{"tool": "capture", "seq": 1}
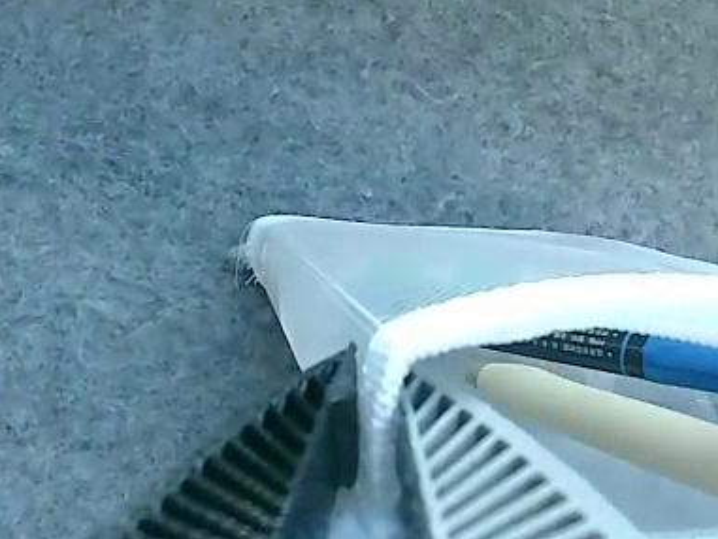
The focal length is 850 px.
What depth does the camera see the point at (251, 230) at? about 30.9 centimetres
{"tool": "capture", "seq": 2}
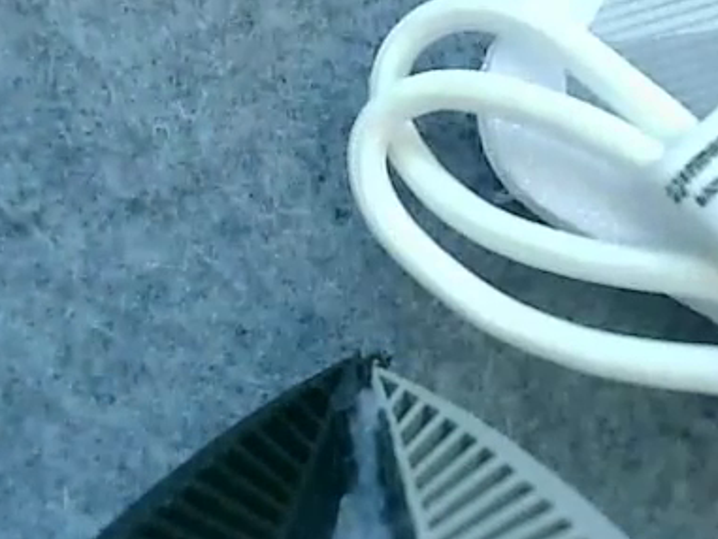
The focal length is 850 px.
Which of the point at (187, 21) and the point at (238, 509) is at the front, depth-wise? the point at (238, 509)
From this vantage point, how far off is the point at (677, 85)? about 13.8 centimetres
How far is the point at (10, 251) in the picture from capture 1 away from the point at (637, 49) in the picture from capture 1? about 26.1 centimetres
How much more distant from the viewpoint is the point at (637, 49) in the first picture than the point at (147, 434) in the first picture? about 6.2 centimetres
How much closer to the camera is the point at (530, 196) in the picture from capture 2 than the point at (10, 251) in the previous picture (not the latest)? 16.5 centimetres
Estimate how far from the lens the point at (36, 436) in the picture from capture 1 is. about 29.0 centimetres
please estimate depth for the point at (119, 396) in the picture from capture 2 about 14.5 centimetres
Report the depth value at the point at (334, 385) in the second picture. about 13.3 centimetres
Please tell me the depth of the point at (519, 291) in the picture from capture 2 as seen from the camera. about 14.2 centimetres
